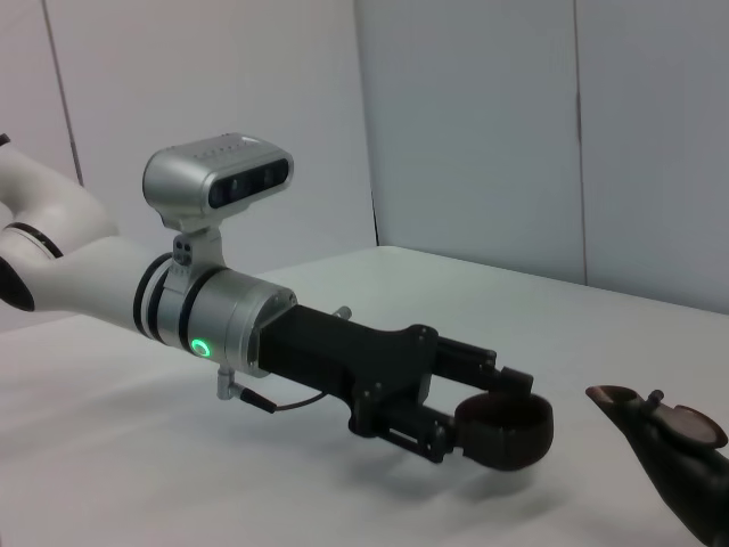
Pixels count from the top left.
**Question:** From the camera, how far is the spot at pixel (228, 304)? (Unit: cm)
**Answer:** 39.9

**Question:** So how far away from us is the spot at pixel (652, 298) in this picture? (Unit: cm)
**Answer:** 69.2

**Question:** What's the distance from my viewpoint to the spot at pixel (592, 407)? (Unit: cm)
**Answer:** 46.9

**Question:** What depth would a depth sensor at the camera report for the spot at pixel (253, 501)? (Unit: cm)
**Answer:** 39.6

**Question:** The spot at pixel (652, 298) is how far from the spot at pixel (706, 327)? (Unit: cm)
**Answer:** 10.0

